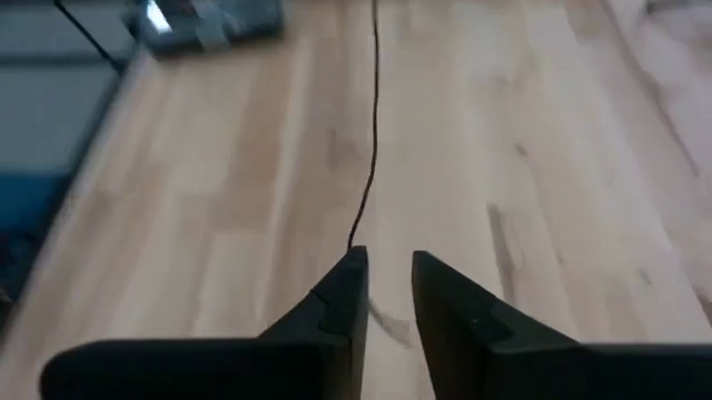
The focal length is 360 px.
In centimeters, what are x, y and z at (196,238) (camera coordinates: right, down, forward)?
(-13.1, 3.0, 29.1)

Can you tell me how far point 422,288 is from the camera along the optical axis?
3.59 inches

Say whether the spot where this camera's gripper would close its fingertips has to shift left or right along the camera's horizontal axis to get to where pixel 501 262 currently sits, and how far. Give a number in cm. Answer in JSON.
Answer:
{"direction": "right", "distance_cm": 9.6}

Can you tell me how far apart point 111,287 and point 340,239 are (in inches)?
7.06

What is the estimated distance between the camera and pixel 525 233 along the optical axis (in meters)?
0.276

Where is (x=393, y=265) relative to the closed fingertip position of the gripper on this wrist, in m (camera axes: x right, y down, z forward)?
(0.016, 0.029, 0.161)

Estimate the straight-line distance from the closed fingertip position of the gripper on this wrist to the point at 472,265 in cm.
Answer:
17.6

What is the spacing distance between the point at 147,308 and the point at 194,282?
37 mm

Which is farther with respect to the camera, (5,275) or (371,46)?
(371,46)

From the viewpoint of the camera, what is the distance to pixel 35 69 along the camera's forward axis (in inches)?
62.80

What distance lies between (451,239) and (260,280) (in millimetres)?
148

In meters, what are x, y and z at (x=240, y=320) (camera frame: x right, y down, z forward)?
(-0.083, 0.085, 0.255)

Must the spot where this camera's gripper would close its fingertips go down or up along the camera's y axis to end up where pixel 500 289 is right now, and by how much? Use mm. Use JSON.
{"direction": "down", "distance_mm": 44}

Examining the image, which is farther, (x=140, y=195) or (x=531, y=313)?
(x=140, y=195)

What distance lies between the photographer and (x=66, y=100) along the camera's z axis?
58.29 inches

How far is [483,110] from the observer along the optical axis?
0.341m

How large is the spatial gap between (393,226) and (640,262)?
0.181 metres

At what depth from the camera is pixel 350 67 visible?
0.382 m

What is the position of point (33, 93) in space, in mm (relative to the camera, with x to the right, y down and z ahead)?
(-1376, -459, 1516)

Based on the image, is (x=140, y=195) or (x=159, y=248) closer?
(x=159, y=248)

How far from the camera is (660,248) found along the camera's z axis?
0.264m

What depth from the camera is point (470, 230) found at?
0.920 feet

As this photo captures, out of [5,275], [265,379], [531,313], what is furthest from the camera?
[5,275]

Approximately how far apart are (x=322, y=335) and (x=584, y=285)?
0.260 meters

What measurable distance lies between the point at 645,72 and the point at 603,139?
4.16 inches

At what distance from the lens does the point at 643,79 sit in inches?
13.74

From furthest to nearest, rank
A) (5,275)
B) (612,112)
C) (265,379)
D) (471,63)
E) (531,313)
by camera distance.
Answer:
(471,63) → (612,112) → (5,275) → (531,313) → (265,379)
